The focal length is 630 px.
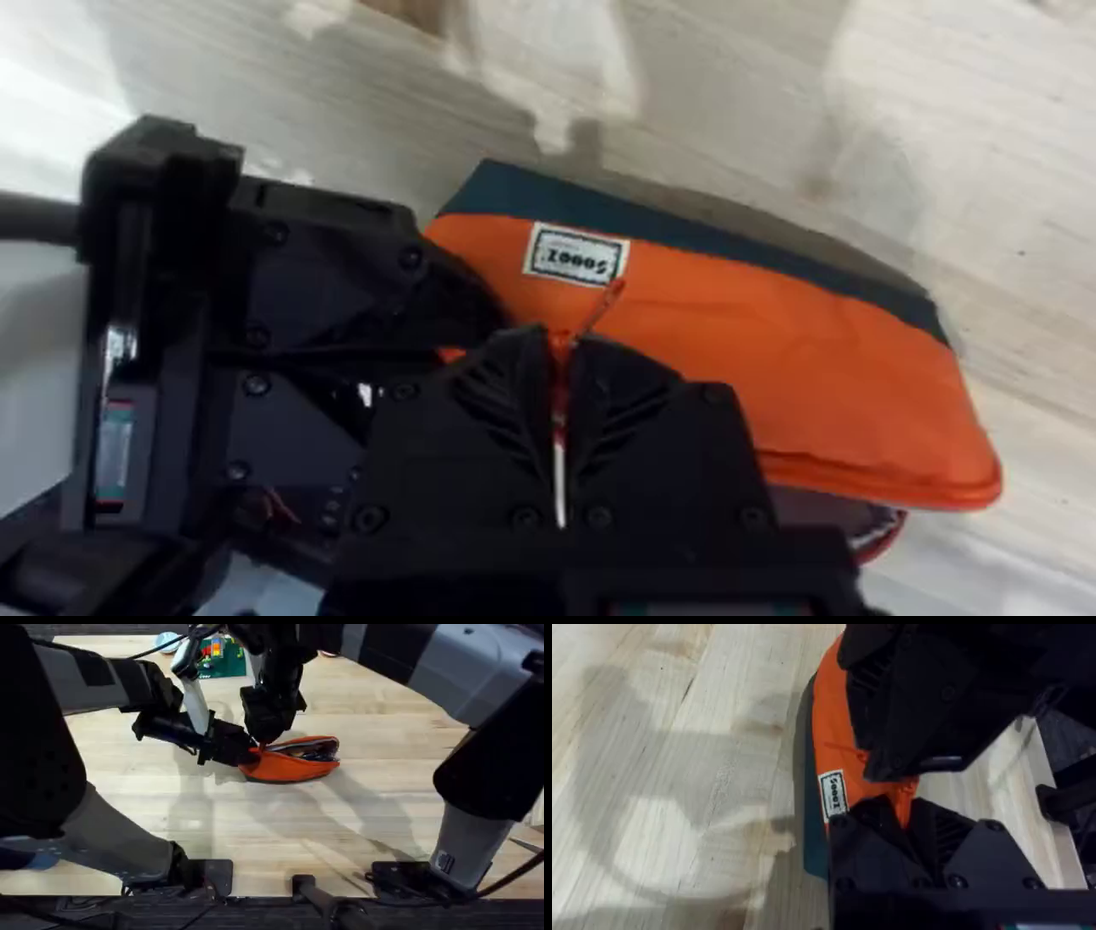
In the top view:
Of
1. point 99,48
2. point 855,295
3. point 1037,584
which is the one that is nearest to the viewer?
point 855,295

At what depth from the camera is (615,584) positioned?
0.103 metres

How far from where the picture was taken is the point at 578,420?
0.552 ft

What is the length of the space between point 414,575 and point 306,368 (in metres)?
0.089

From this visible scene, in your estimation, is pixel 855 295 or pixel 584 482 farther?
pixel 855 295

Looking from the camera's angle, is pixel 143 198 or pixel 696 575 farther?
pixel 143 198

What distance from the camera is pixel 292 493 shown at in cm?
42.5

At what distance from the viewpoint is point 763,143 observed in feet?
0.795

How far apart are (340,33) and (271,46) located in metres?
0.033

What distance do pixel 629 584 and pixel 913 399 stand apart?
15.9 centimetres

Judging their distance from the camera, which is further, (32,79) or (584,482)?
(32,79)

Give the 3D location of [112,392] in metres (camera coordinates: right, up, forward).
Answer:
(-0.105, -0.022, 0.149)

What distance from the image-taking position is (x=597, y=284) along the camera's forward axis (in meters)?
0.233

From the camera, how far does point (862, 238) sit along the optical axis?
257mm

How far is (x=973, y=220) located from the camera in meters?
0.244

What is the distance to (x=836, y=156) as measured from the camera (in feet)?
0.787

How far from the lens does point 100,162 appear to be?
13.2cm

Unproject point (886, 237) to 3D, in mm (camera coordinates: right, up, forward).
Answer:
(134, 25, 255)

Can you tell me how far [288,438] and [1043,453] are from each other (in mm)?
336

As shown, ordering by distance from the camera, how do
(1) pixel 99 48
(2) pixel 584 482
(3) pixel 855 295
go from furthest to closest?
(1) pixel 99 48 > (3) pixel 855 295 > (2) pixel 584 482

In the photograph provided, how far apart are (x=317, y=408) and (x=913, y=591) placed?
1.238ft

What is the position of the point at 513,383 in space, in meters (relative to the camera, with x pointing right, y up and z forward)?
(-0.012, -0.023, 0.170)

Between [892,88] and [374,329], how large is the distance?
197mm
